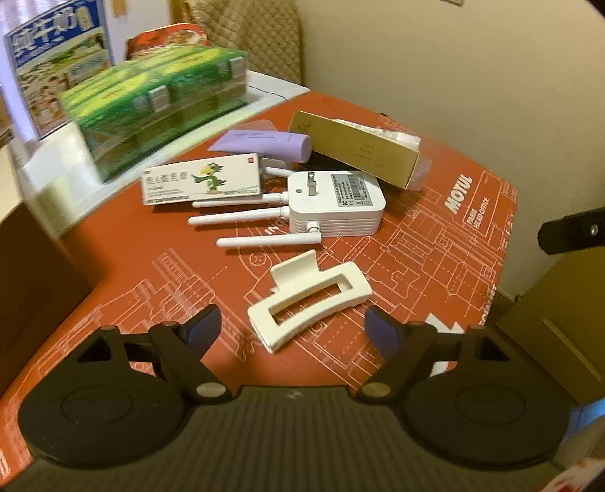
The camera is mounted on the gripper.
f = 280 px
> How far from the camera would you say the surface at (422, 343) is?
82mm.
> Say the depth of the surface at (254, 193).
258mm.
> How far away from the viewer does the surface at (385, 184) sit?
311mm.
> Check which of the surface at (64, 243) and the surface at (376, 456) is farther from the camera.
The surface at (64, 243).
